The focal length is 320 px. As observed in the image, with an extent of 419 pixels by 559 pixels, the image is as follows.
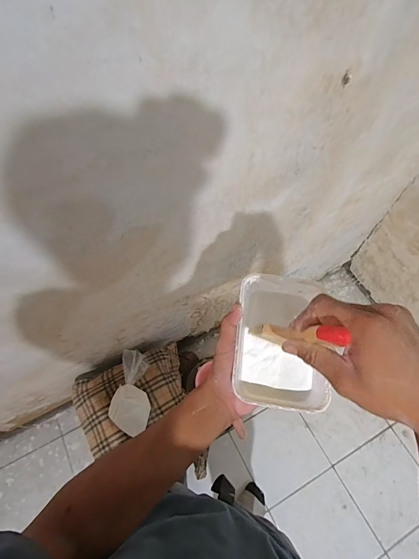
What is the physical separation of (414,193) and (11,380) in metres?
1.395

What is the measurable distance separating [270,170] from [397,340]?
1.727ft

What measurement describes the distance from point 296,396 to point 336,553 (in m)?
1.149

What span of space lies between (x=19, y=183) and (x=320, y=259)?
115.2 centimetres

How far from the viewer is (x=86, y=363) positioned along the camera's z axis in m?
1.038

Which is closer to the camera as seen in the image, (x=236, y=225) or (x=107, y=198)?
(x=107, y=198)

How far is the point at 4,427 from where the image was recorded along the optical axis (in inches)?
43.81

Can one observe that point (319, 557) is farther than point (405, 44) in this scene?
Yes

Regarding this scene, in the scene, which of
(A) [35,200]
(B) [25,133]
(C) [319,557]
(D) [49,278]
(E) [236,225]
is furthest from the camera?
(C) [319,557]

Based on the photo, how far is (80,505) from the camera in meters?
0.324

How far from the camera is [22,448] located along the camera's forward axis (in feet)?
4.050

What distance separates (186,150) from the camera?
0.526 meters

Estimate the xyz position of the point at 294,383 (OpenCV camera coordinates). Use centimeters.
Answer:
(11.1, 13.5, 41.7)

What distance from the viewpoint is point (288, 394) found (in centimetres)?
41.5

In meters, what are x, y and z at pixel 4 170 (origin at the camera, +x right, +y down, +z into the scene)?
(-0.260, -0.138, 0.406)

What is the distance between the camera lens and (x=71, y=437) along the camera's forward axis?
1.271m

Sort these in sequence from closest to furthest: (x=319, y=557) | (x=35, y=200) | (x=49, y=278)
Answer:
(x=35, y=200), (x=49, y=278), (x=319, y=557)

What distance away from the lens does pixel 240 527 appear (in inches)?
16.25

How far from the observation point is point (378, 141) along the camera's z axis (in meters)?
0.790

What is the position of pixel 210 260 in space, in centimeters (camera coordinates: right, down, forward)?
(0.3, -5.3, 87.6)

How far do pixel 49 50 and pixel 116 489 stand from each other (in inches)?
18.19

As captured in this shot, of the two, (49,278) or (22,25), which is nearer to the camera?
(22,25)

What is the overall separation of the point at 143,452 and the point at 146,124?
0.426 meters
